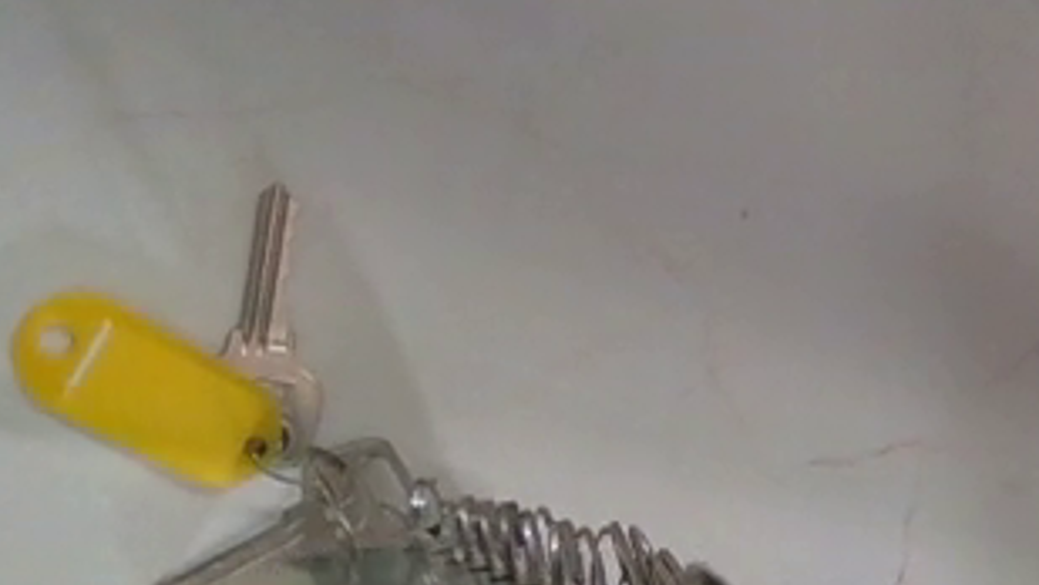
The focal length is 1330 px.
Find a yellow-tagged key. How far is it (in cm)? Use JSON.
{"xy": [95, 364], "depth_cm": 23.2}
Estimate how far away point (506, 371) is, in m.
0.279
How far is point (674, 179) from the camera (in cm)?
29.5
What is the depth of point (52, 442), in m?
0.234
